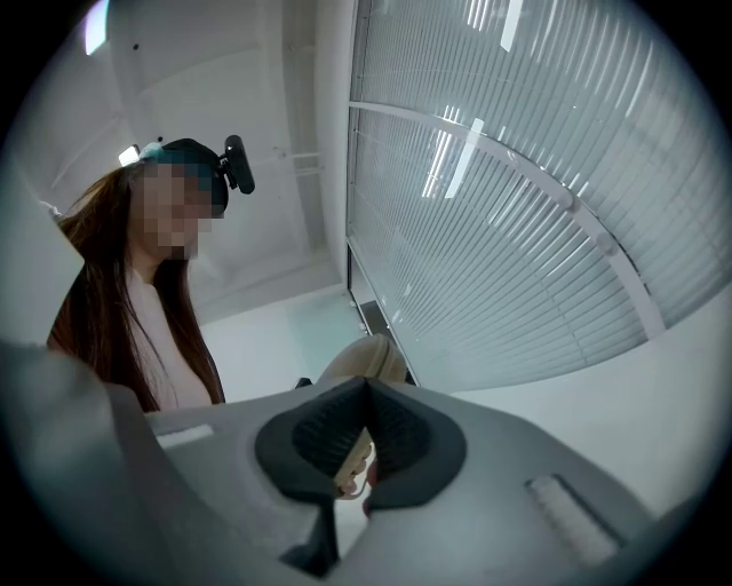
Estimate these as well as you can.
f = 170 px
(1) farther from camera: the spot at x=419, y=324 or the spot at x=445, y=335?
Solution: spot at x=419, y=324
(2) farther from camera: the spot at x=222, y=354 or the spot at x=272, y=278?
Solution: spot at x=272, y=278
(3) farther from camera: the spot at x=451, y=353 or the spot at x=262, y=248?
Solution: spot at x=262, y=248
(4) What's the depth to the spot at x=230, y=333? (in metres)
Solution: 1.75
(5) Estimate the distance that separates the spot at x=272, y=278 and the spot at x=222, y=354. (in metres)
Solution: 1.28
